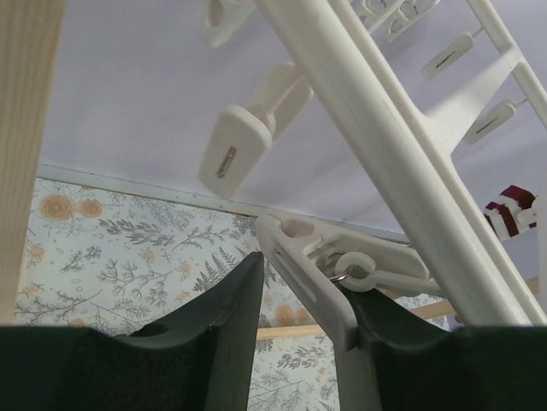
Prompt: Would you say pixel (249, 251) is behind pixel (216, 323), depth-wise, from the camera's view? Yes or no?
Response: yes

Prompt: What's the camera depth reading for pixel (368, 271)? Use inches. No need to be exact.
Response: Somewhere near 4 inches.

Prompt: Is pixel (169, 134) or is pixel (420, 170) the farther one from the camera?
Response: Pixel (169, 134) is farther.

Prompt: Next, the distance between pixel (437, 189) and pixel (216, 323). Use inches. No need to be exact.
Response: I'd say 2 inches.

